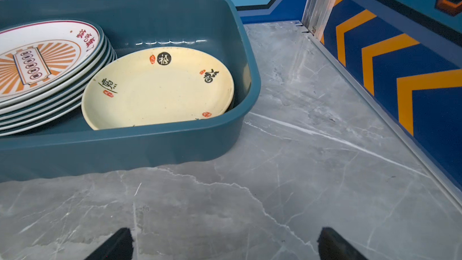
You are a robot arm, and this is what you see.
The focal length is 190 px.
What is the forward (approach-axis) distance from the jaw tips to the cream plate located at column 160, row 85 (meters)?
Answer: 0.165 meters
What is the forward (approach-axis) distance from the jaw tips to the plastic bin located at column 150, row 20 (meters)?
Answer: 0.271 meters
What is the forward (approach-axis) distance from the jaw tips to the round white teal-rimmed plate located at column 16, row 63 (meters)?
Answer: 0.180 meters
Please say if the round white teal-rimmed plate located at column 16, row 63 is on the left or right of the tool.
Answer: Left
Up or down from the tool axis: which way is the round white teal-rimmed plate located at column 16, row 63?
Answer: Up
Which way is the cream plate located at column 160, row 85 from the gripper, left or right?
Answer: Left
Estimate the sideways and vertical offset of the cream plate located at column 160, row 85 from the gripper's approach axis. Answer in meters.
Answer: 0.074 meters left; 0.027 meters up
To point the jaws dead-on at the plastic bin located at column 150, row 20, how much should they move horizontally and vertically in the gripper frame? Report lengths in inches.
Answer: 4.3 inches left; 3.7 inches up
